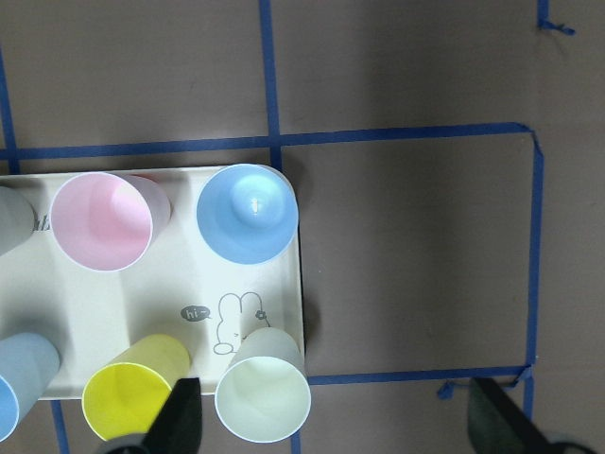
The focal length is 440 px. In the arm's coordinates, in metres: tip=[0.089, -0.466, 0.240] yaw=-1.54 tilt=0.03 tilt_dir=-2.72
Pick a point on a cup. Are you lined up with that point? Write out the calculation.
Cup: pixel (108, 217)
Going straight down, the gripper lands at: (316, 251)
Error right in the picture ≈ -0.184 m
Error up in the picture ≈ 0.041 m
Picture right, in the arm's axes = (cos(yaw), sin(yaw)) = (cos(-1.54), sin(-1.54)) = (0.031, -1.000)
Picture up, in the arm's axes = (-sin(yaw), cos(yaw)) = (1.000, 0.031)
Move = error right × picture right + error up × picture up = -0.184 × (0.031, -1.000) + 0.041 × (1.000, 0.031) = (0.035, 0.185) m
New position = tip + move = (0.089, -0.466) + (0.035, 0.185) = (0.124, -0.281) m
Distance to move = √(0.035² + 0.185²) = 0.188 m
Lined up (within 0.02 m)? 0.188 ≥ 0.02, so no
